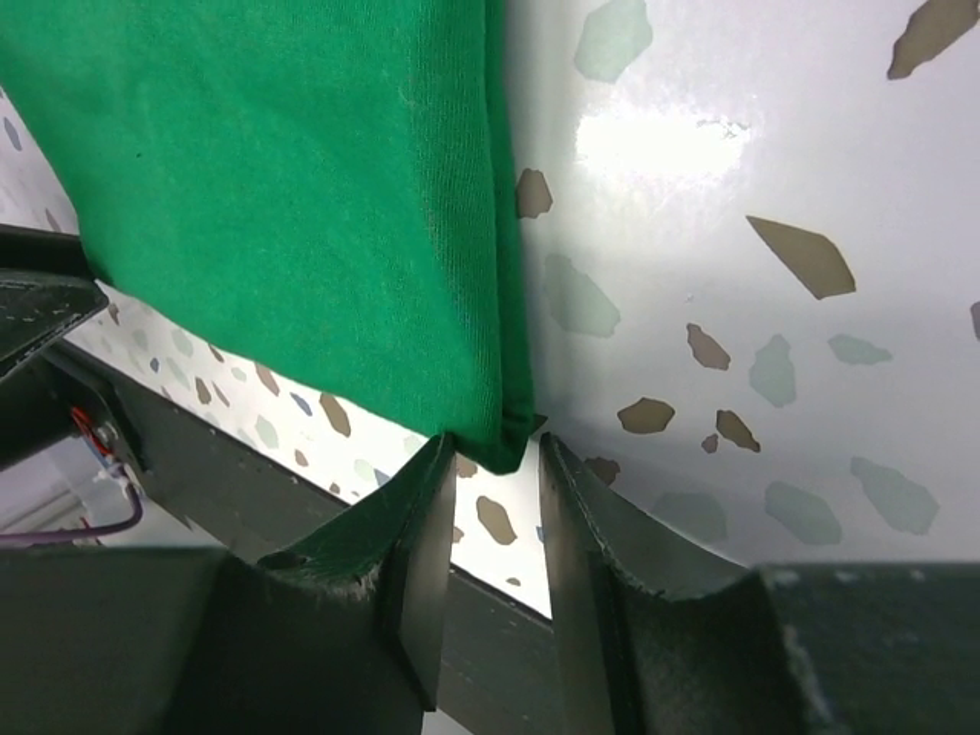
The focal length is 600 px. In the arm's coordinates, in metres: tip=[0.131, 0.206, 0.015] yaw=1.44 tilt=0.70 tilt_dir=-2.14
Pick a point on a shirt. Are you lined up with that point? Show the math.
Shirt: pixel (291, 199)
Spot straight below the gripper: (496, 449)
Offset right in the picture ≈ -0.058 m
Offset up in the picture ≈ 0.053 m
Picture right, in the arm's axes = (cos(yaw), sin(yaw)) = (cos(1.44), sin(1.44)) = (0.130, 0.991)
Picture up, in the arm's axes = (-sin(yaw), cos(yaw)) = (-0.991, 0.130)
Move = offset right · picture right + offset up · picture up = -0.058 · (0.130, 0.991) + 0.053 · (-0.991, 0.130) = (-0.060, -0.051) m
Goal = tip + move = (0.131, 0.206) + (-0.060, -0.051) = (0.071, 0.155) m
Distance to move = √((-0.060)² + (-0.051)²) = 0.079 m
Lined up (within 0.02 m)? 0.079 ≥ 0.02, so no
